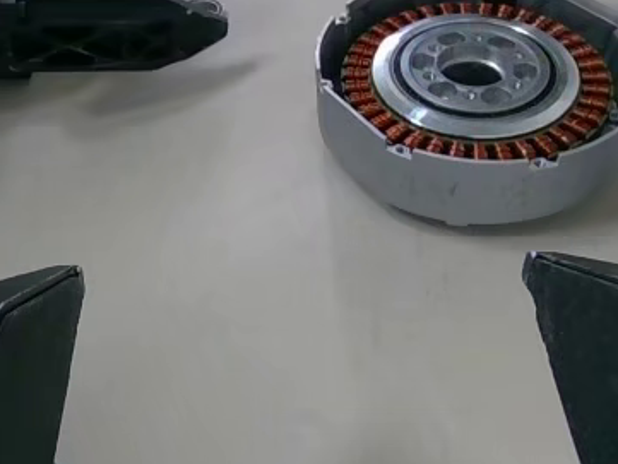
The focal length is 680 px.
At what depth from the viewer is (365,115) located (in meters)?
0.197

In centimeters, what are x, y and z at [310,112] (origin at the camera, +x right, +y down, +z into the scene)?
(0.0, -4.1, 23.1)

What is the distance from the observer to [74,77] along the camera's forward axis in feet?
0.824

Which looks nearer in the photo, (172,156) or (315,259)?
(315,259)

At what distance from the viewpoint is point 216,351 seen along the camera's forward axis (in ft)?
0.572

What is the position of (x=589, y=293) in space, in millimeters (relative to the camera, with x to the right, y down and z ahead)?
(36, 8, 93)

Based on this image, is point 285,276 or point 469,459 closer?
point 469,459

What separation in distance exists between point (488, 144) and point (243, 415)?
0.313ft

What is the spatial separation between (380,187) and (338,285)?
32 mm

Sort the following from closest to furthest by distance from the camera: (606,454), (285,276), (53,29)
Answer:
1. (606,454)
2. (285,276)
3. (53,29)

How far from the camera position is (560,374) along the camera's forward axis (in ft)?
0.324

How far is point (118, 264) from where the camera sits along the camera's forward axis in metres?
0.193

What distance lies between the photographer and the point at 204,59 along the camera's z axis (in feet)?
0.829

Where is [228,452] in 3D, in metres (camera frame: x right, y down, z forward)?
(-0.019, 0.051, 0.157)

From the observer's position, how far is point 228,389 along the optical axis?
168mm

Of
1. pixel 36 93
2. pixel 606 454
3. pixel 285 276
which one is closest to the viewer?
pixel 606 454

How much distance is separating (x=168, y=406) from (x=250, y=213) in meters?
0.065

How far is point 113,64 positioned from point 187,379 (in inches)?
4.74

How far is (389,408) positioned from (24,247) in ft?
0.383

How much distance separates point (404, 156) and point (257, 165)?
55mm

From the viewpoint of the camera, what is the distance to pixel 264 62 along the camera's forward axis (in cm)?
24.9

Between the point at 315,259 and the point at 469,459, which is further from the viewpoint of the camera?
the point at 315,259

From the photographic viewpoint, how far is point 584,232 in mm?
193
